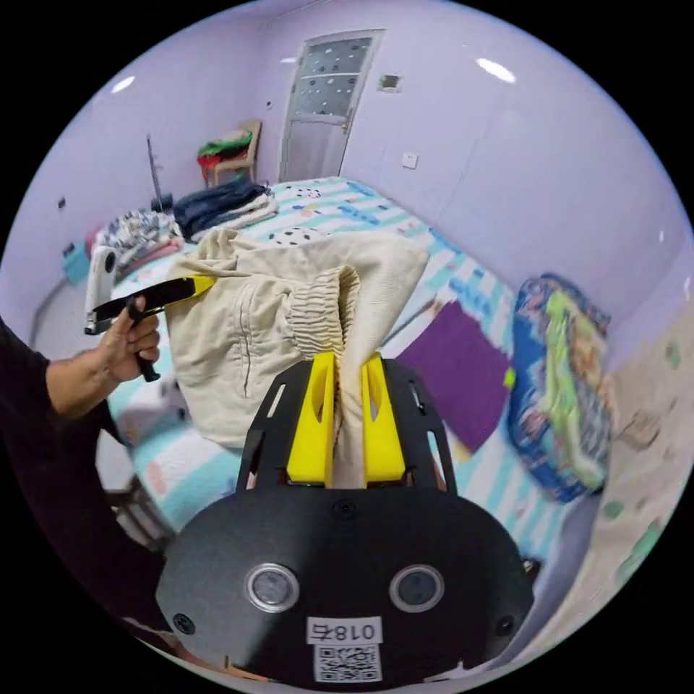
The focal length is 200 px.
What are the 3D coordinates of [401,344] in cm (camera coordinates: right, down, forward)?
(13.5, -2.2, 49.1)

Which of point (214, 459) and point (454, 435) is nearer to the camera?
point (214, 459)

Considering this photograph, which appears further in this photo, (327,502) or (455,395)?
(455,395)

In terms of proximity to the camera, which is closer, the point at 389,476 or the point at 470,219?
the point at 389,476

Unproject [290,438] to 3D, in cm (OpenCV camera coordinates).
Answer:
(-2.1, 3.1, 6.9)

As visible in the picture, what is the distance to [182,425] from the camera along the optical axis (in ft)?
0.928

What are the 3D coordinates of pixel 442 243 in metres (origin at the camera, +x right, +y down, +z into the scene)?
(0.494, -0.560, 0.891)

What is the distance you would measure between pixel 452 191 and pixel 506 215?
308 mm

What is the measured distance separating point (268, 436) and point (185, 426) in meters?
0.353

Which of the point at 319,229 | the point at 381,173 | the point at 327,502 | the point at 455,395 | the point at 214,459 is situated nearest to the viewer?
the point at 327,502

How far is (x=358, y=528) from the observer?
0.040 metres

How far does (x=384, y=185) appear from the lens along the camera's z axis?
1006mm

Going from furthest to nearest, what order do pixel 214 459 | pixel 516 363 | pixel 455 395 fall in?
1. pixel 516 363
2. pixel 455 395
3. pixel 214 459

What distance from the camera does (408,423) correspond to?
7.4 centimetres

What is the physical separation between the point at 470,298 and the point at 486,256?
0.428 metres

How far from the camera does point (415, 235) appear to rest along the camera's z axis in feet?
2.815

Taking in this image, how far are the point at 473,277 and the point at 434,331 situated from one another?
56.9cm

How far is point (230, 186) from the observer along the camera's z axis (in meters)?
0.560

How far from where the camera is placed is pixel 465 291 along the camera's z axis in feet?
2.378

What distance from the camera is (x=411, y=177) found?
87.0cm

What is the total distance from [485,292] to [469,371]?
57.6 centimetres

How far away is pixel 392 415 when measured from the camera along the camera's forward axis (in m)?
0.078

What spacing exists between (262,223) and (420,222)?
2.724 feet
